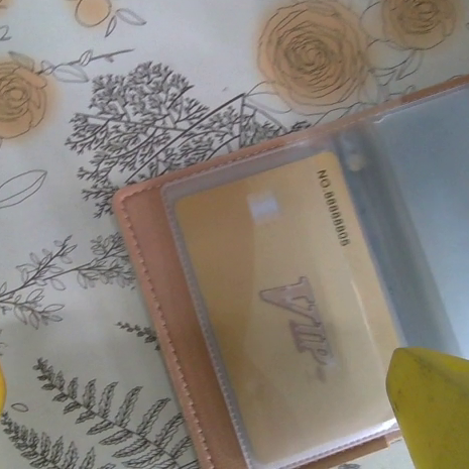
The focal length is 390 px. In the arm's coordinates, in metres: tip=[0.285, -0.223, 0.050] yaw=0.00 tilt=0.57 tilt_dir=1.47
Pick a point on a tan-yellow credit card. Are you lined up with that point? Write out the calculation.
Tan-yellow credit card: at (300, 320)
Going straight down, the gripper lands at: (188, 346)
Error right in the picture ≈ 0.036 m
Error up in the picture ≈ 0.008 m
Picture right, in the arm's axes = (cos(yaw), sin(yaw)) = (cos(0.00), sin(0.00)) = (1.000, 0.000)
Picture up, in the arm's axes = (-sin(yaw), cos(yaw)) = (0.000, 1.000)
Move = error right × picture right + error up × picture up = 0.036 × (1.000, 0.000) + 0.008 × (0.000, 1.000) = (0.036, 0.008) m
Goal = tip + move = (0.285, -0.223) + (0.036, 0.008) = (0.321, -0.215) m
Distance to move = √(0.036² + 0.008²) = 0.037 m
Lined up (within 0.02 m)? 0.037 ≥ 0.02, so no
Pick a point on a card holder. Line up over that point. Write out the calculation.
Card holder: at (272, 281)
Going straight down, the gripper lands at: (188, 346)
Error right in the picture ≈ 0.027 m
Error up in the picture ≈ 0.021 m
Picture right, in the arm's axes = (cos(yaw), sin(yaw)) = (cos(0.00), sin(0.00)) = (1.000, 0.000)
Picture up, in the arm's axes = (-sin(yaw), cos(yaw)) = (0.000, 1.000)
Move = error right × picture right + error up × picture up = 0.027 × (1.000, 0.000) + 0.021 × (0.000, 1.000) = (0.027, 0.021) m
Goal = tip + move = (0.285, -0.223) + (0.027, 0.021) = (0.312, -0.202) m
Distance to move = √(0.027² + 0.021²) = 0.034 m
Already lined up (within 0.02 m)? 0.034 ≥ 0.02, so no
